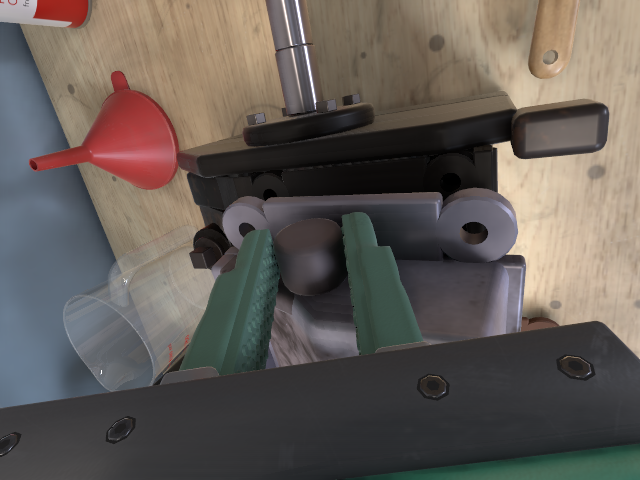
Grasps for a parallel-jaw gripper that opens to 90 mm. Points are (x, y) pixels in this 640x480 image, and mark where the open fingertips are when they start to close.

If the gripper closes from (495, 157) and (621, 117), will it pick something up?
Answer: Yes

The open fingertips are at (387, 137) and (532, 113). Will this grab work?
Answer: No

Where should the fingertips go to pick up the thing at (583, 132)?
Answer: [[547, 168], [550, 74]]

